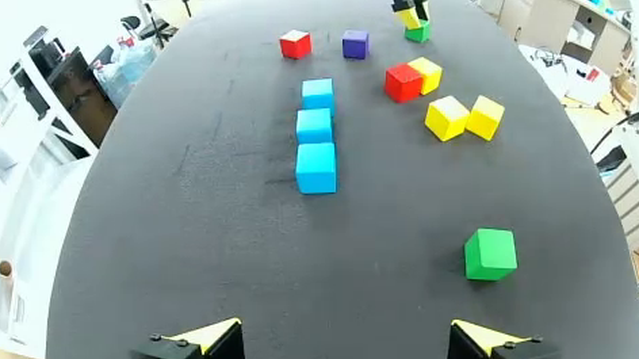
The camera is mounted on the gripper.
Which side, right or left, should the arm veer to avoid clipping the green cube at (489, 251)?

Left

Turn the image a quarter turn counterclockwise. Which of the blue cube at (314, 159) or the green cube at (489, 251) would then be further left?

The blue cube

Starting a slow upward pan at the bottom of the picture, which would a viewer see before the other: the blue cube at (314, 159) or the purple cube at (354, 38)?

The blue cube

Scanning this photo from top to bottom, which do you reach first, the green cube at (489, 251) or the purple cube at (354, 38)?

The purple cube

